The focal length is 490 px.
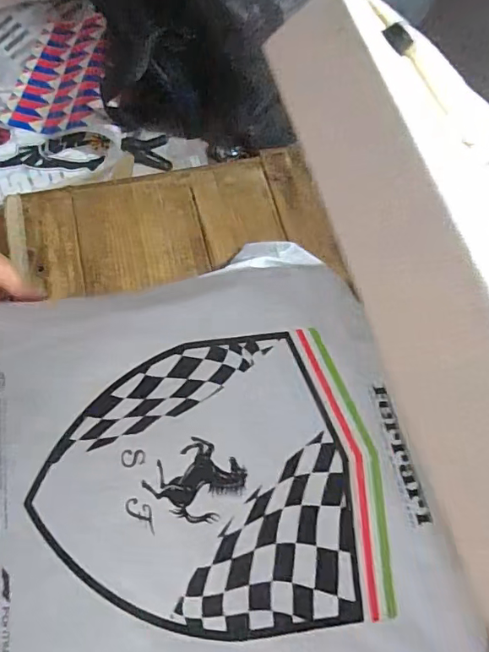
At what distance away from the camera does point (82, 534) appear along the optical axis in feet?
1.508

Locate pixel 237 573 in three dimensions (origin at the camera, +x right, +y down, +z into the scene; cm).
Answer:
(-1.6, 21.8, 48.7)

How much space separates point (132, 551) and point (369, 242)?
39.0 cm

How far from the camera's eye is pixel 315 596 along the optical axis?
0.500 metres

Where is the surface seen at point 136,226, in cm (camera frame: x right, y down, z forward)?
(-17.3, -16.0, 72.6)

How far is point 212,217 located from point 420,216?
1.964ft

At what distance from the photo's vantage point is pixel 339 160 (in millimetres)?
204

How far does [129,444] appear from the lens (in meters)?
0.486

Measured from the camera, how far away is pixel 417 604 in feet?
1.696

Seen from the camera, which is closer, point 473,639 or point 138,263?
point 473,639

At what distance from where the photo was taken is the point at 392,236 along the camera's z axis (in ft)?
0.613

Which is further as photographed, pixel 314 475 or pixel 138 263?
pixel 138 263

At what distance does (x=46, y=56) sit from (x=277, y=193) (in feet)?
1.822

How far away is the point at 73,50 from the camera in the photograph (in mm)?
847

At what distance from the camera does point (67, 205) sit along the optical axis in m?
0.710

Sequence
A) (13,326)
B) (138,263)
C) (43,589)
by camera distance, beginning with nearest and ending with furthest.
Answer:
(43,589)
(13,326)
(138,263)

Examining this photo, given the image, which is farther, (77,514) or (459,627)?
(459,627)

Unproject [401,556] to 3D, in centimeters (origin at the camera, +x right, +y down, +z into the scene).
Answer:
(13.1, 20.4, 53.0)

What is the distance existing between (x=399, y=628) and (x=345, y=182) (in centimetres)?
44.8

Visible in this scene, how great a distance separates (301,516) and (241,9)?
68.5 centimetres

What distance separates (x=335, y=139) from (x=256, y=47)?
61.0 centimetres

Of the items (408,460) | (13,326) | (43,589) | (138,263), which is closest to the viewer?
(43,589)

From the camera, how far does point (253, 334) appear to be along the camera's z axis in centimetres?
54.9
